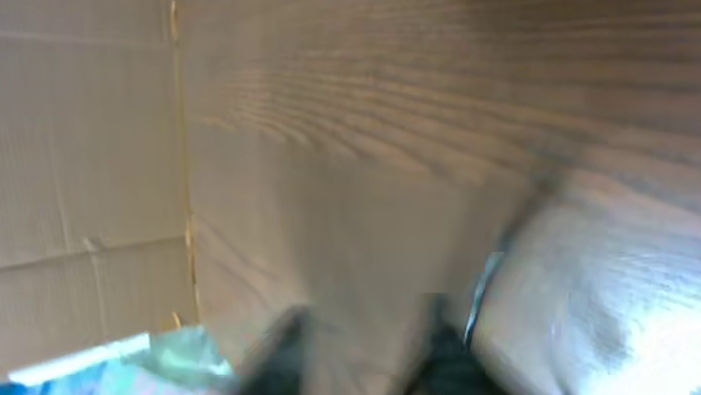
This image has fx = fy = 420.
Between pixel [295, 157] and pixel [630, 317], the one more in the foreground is pixel [630, 317].
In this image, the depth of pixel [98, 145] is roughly seventy-seven centimetres.
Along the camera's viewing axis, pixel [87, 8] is seventy-two centimetres out.
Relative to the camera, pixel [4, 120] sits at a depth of sixty-nine centimetres.
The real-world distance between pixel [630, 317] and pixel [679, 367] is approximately three centimetres.
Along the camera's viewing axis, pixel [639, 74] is eighteen centimetres out.
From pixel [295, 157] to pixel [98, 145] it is fifty-one centimetres.
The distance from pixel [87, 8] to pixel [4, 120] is twenty-three centimetres.
